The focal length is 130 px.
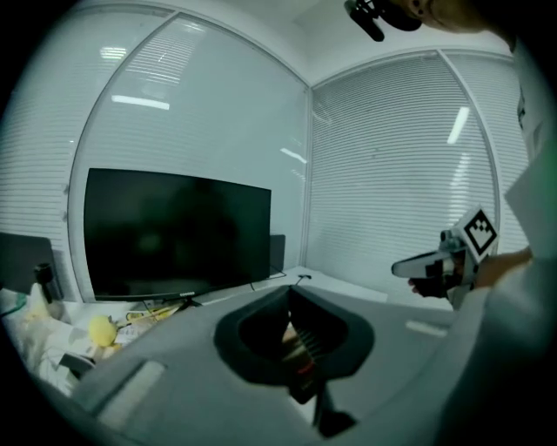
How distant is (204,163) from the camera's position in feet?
1.53

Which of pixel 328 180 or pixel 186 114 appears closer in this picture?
pixel 186 114

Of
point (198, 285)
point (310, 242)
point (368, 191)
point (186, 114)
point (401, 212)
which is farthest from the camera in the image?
point (310, 242)

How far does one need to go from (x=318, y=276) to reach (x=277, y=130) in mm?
920

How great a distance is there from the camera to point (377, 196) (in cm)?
60.4

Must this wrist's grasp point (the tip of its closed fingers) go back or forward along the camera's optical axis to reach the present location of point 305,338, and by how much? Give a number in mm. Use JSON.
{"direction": "back", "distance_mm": 37}

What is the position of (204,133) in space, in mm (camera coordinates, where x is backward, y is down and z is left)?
(-445, -372, 321)

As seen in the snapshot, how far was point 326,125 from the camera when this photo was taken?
2.612 feet

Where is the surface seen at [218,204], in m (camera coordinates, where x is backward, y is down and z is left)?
(-0.370, -0.054, 0.191)

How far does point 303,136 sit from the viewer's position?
2.830 feet

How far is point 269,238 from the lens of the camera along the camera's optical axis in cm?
50.4

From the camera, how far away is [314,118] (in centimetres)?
86.2

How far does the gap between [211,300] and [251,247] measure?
0.27m

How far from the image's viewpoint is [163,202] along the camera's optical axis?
0.27m

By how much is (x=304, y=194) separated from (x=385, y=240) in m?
0.58

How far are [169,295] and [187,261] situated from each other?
117 mm

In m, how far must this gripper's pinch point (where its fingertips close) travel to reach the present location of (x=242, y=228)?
0.35

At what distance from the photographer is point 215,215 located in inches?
14.44

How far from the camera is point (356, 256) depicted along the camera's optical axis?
2.232ft

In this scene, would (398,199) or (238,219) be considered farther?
(398,199)

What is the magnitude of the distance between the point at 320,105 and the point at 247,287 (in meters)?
1.34

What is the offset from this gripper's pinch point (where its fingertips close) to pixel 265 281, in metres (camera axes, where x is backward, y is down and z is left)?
(-0.533, 0.256, 0.089)

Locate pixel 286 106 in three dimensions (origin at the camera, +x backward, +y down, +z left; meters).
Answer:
(-0.726, -0.789, -0.036)

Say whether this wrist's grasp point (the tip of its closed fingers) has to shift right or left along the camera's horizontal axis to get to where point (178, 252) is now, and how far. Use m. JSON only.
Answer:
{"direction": "left", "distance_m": 0.288}

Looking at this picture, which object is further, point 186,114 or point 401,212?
point 401,212

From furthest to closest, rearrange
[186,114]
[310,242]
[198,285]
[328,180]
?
1. [310,242]
2. [328,180]
3. [186,114]
4. [198,285]

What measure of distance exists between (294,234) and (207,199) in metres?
0.63
